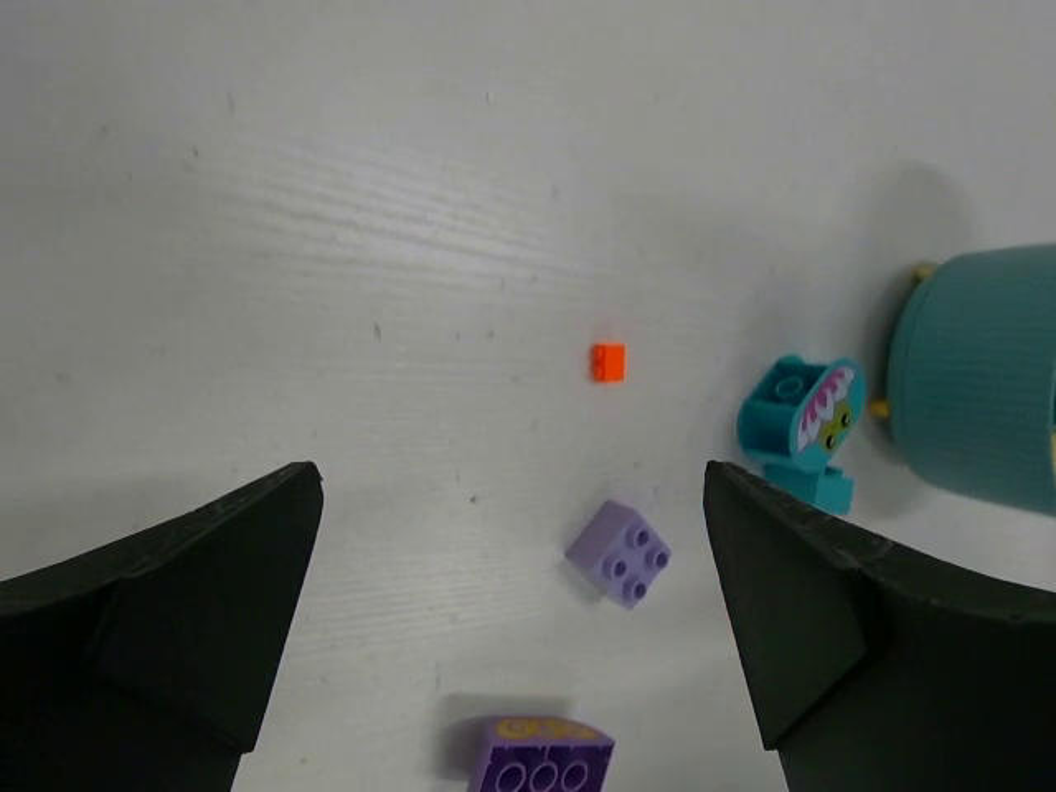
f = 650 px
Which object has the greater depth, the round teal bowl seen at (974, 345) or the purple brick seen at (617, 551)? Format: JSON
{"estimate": "round teal bowl"}
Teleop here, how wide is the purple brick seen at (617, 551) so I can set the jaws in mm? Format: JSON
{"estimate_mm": 36}
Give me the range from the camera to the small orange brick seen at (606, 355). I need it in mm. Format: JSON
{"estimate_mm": 265}
